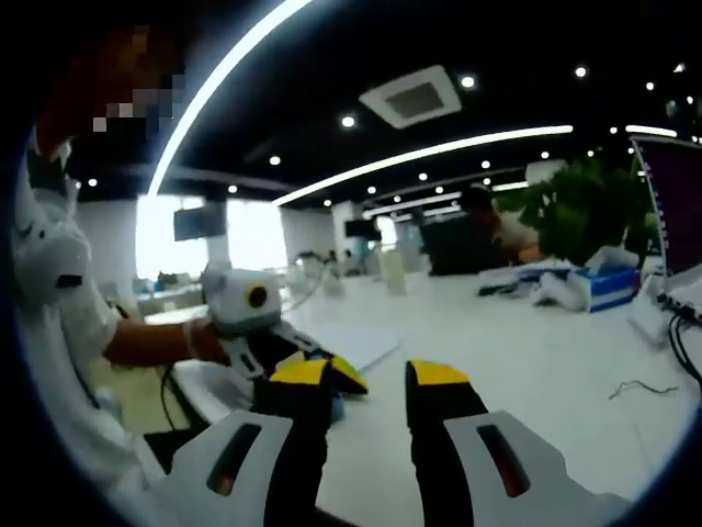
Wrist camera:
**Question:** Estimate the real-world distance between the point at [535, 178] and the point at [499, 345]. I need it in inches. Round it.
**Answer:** approximately 235 in

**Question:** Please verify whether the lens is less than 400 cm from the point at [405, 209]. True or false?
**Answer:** false

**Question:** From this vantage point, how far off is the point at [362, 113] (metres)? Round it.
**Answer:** approximately 2.97 m

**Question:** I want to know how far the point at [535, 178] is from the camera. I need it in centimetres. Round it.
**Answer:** approximately 428 cm

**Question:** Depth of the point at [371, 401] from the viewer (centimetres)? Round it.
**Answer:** approximately 19 cm

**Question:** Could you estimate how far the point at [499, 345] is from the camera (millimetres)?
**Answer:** approximately 246 mm

